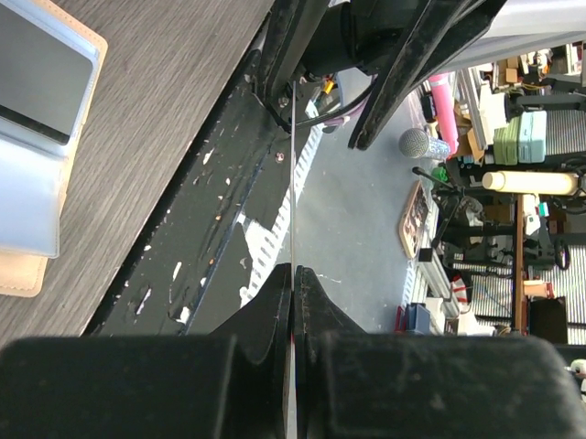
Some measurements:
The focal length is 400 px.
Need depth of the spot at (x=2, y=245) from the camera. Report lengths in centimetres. approx. 17.6 cm
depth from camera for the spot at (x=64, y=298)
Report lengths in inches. approx. 8.8 in
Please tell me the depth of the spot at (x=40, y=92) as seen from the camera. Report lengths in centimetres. approx. 20.7 cm
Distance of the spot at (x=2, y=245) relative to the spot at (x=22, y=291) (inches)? approx. 1.4 in
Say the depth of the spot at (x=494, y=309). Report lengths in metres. approx. 2.596 m
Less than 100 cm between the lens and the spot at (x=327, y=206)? yes
